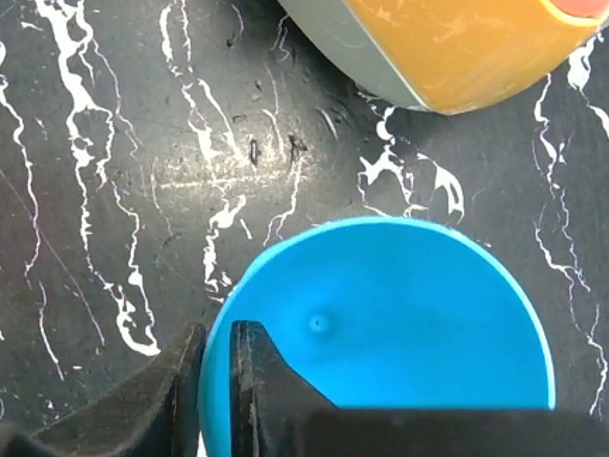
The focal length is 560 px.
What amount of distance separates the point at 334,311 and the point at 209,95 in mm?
150

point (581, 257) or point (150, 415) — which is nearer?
point (150, 415)

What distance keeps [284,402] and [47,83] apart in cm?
25.4

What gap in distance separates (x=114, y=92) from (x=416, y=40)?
0.172m

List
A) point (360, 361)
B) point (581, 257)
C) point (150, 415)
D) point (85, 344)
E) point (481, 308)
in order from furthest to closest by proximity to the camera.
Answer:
point (581, 257), point (85, 344), point (360, 361), point (481, 308), point (150, 415)

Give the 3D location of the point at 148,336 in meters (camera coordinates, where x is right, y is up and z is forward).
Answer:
(-0.082, -0.056, 0.282)

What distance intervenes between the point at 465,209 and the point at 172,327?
0.536ft

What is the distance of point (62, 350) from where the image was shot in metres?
0.278

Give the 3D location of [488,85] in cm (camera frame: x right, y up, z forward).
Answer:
(5.0, 3.9, 15.9)

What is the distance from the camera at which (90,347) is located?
0.279 metres

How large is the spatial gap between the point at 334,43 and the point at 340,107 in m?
0.060

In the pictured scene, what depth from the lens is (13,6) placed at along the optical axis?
0.279m

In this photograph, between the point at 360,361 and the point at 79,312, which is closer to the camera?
the point at 360,361

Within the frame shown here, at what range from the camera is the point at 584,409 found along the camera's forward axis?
298mm

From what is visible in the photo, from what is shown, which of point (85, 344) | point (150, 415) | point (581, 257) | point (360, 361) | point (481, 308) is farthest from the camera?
point (581, 257)

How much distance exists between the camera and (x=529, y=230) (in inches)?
11.70

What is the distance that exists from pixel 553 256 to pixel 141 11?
0.246m

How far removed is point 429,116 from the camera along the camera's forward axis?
11.58 inches

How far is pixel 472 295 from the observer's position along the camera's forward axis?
0.537 feet

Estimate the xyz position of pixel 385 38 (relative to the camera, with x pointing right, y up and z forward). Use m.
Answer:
(0.026, 0.062, 0.189)

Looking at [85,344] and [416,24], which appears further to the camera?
[85,344]

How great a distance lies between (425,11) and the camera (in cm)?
15.7

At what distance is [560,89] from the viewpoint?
0.299m
